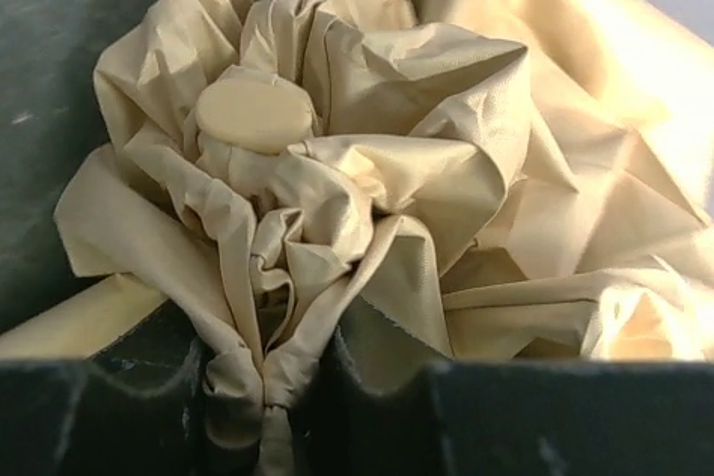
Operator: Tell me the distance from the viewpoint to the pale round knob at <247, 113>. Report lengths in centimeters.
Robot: 11.1 centimeters, roughly.
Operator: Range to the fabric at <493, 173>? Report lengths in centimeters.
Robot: 10.7 centimeters.
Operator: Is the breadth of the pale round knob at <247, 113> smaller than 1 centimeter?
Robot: No
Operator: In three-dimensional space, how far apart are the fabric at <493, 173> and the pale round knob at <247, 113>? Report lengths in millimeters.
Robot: That's roughly 46 millimeters.
